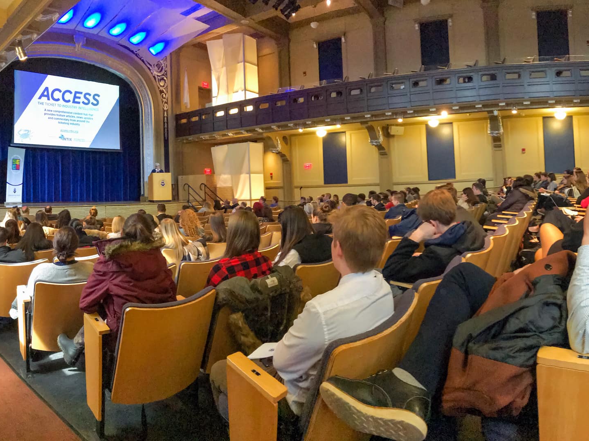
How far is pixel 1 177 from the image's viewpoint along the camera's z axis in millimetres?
12325

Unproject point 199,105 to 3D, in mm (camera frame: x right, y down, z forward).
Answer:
(-3293, -4029, 15213)

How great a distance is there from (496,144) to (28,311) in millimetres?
11678

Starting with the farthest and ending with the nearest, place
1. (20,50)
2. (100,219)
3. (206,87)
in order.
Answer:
1. (206,87)
2. (100,219)
3. (20,50)

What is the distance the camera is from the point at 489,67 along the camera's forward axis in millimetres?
9582

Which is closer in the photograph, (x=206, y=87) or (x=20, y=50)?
(x=20, y=50)

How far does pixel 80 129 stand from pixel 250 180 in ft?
17.9

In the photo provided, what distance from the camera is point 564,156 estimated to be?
36.9 feet

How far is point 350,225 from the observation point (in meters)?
1.38

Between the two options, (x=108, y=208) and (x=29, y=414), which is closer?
(x=29, y=414)

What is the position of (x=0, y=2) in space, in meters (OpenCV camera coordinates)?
(-3.56, -2.65, 5.35)

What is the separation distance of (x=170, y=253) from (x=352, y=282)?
2.39m

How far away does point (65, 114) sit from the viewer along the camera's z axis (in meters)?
13.1

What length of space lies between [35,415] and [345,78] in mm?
11296

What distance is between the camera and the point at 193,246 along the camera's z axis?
11.7ft

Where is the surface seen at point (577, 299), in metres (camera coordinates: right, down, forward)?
(0.70, 0.19, 1.06)

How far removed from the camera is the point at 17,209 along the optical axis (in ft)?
26.7

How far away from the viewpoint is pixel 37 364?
2846mm

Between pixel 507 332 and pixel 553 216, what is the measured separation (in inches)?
86.0

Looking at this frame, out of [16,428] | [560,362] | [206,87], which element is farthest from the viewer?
[206,87]

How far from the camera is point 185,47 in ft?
48.1

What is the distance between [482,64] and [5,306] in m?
11.7
